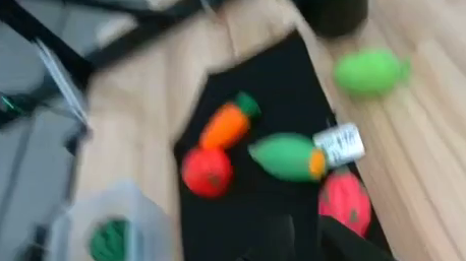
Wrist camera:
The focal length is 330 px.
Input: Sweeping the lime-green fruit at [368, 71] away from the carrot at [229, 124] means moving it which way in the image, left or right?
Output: right
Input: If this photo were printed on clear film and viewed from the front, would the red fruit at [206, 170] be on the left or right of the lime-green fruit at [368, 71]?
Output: left
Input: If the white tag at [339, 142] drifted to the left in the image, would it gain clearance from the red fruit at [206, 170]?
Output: no
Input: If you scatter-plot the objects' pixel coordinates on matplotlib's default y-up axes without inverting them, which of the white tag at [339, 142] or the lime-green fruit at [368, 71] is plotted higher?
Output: the white tag
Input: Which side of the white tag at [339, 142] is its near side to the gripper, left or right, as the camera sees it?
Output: left
